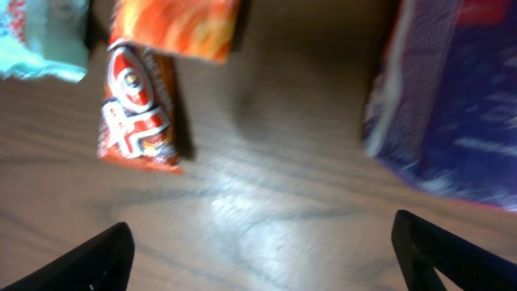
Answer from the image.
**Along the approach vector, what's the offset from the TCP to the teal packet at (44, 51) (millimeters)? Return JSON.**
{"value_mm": 65}

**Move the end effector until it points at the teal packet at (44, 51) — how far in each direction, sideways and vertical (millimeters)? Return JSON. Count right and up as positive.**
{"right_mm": -107, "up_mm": 59}

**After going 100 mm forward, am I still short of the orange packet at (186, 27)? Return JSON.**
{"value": false}

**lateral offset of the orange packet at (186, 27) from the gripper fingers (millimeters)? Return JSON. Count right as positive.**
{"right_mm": -32}

